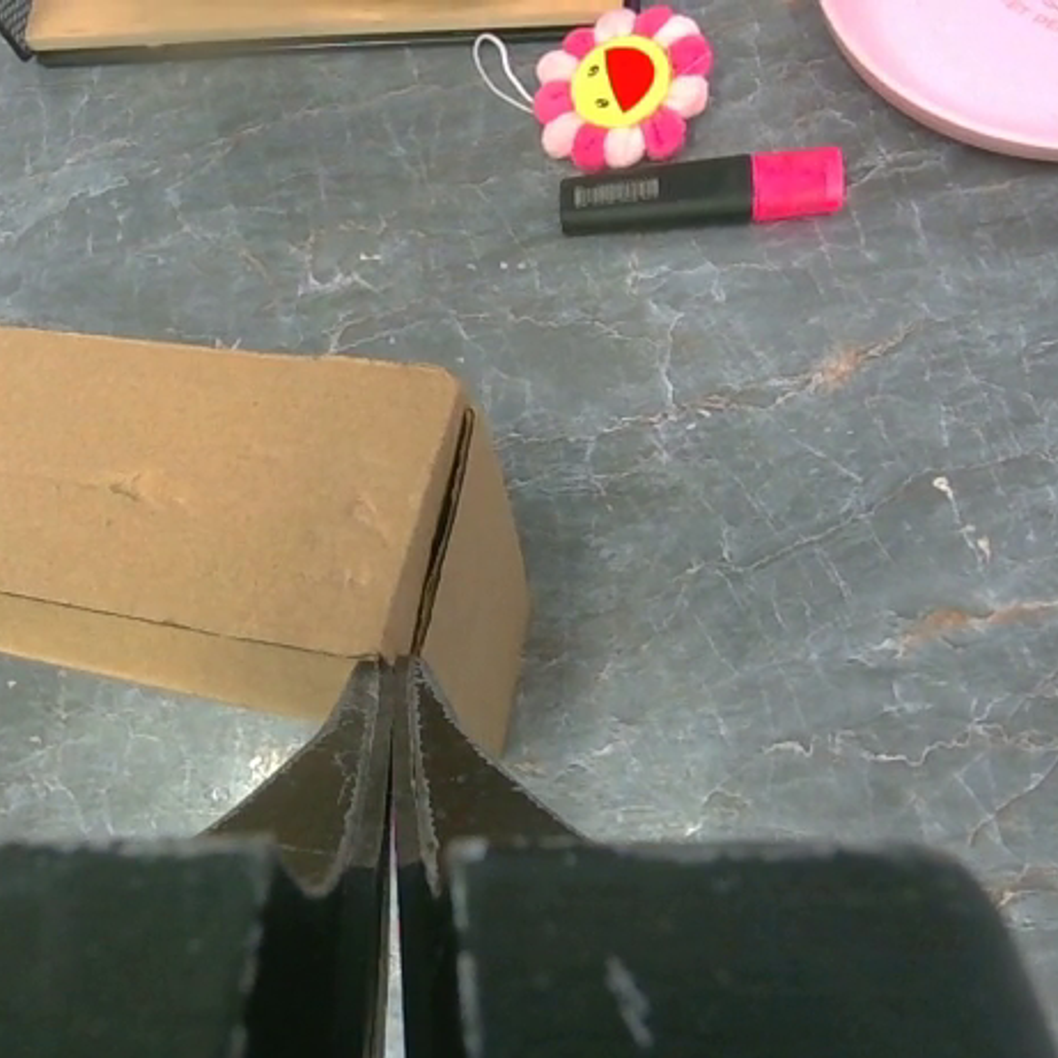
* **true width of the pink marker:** 0.9 inches.
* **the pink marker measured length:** 4.1 inches.
